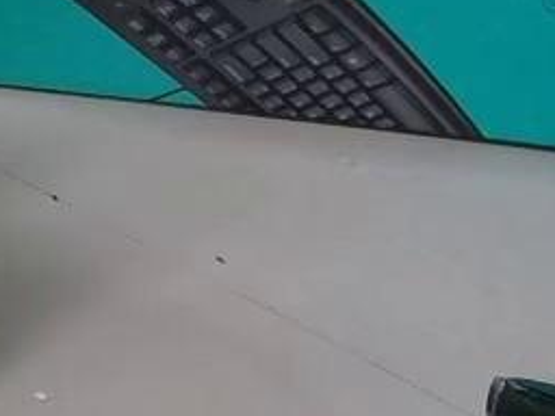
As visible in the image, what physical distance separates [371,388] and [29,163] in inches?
6.34

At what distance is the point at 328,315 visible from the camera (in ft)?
0.983

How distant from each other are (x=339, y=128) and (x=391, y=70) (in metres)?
0.036

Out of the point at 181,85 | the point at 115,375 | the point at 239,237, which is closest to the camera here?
the point at 115,375

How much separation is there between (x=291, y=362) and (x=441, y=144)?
0.750ft

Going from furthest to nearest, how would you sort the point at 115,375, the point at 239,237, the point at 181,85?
the point at 181,85
the point at 239,237
the point at 115,375

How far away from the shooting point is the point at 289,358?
0.271 meters

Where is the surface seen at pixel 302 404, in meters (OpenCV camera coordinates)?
(0.007, 0.057, 0.252)

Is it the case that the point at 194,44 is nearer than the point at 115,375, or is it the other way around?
the point at 115,375

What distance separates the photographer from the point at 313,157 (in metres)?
0.414

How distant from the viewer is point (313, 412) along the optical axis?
250 mm

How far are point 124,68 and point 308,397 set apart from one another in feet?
0.677

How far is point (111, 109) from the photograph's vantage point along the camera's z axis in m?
0.398

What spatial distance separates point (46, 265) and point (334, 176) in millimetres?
163

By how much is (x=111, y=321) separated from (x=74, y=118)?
14.7 centimetres

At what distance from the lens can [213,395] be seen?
0.802 feet

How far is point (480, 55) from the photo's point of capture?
0.454m

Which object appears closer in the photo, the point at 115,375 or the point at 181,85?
the point at 115,375

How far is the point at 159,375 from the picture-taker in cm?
24.4

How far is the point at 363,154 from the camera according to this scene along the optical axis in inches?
17.02

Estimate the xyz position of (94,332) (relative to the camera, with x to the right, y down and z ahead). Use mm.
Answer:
(-55, 37, 254)

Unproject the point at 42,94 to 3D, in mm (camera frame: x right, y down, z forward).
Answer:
(-108, -53, 394)
